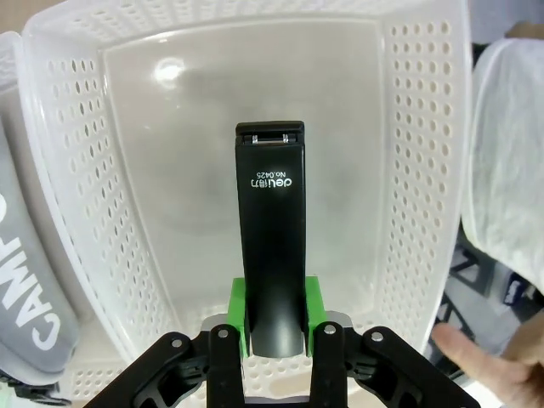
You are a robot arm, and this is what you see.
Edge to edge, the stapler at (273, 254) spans 2.8cm.
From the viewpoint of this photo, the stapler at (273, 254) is 13.5cm away.
